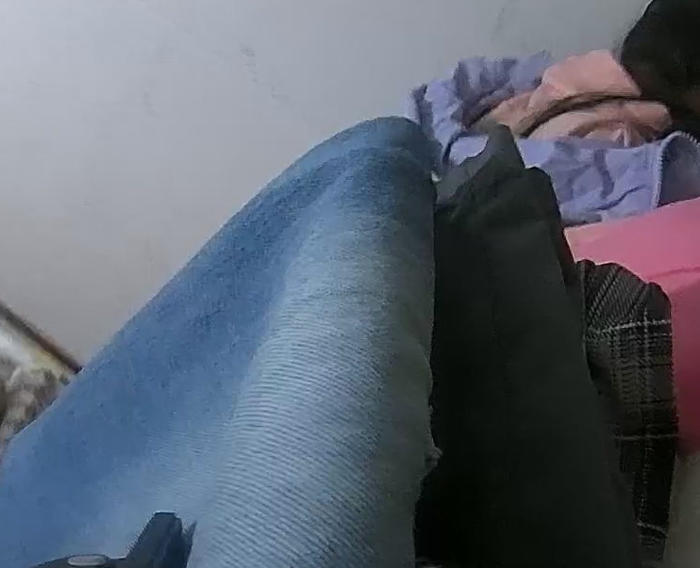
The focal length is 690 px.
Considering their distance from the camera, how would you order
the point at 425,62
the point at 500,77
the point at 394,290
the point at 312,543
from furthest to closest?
1. the point at 425,62
2. the point at 500,77
3. the point at 394,290
4. the point at 312,543

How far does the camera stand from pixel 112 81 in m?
1.157

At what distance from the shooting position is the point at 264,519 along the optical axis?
8.5cm

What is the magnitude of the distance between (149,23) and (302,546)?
1.119 meters

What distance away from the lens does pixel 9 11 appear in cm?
111.8

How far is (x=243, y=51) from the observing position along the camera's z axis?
1040 millimetres

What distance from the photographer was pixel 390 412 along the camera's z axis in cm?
9.6

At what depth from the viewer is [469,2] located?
0.880 m

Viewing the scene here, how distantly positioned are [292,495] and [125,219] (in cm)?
139.0

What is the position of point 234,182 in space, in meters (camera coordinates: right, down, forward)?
(-0.201, -0.182, 1.223)

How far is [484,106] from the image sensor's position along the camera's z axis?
2.011ft

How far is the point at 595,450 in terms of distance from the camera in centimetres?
10.8

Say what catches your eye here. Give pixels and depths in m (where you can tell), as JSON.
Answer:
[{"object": "dark garment", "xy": [508, 378]}, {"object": "jeans", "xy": [291, 331]}, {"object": "plaid garment", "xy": [631, 340]}, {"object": "lilac jacket", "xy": [593, 152], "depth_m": 0.415}]

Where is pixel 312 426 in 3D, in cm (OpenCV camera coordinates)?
(-0.5, 1.9, 9.5)

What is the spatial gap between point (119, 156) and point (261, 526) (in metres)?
1.296

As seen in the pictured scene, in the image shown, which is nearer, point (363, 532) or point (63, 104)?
point (363, 532)

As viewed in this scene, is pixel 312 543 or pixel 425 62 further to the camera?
pixel 425 62

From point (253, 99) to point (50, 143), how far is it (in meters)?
0.495
